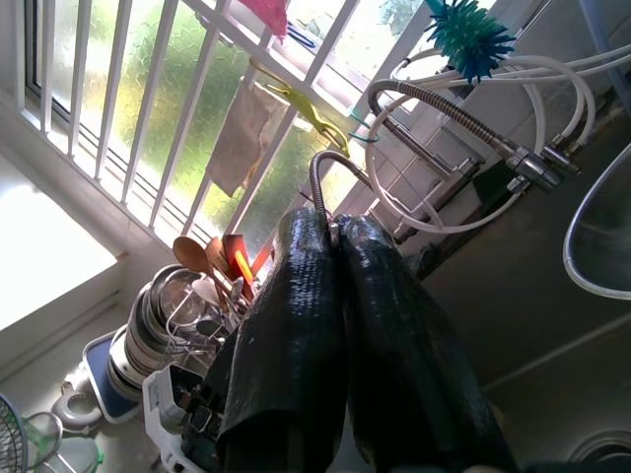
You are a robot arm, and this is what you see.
Q: What's the range from the camera to the spot at (415, 286)?
a. 2.1 centimeters
b. 6.9 centimeters
c. 4.6 centimeters
d. 3.1 centimeters
A: b
Q: Need depth of the spot at (616, 130) from the camera.
a. 41.8 centimeters
b. 62.1 centimeters
A: a
Q: Is the spot at (105, 292) less than 180 centimeters out from the lens?
a. Yes
b. No
A: a
Q: How far into the scene is the spot at (343, 200), counting from the camera?
a. 81.1 centimeters
b. 114.9 centimeters
c. 162.7 centimeters
A: a
Q: The spot at (415, 286) is how far from the spot at (343, 200)?
a. 47.7 centimeters
b. 74.7 centimeters
A: b
Q: Can you tell if the spot at (495, 37) is more than 76 centimeters away from the camera?
a. Yes
b. No
A: b
Q: Please report the distance between the lens and the spot at (98, 343).
a. 91.9 centimeters
b. 60.0 centimeters
A: a
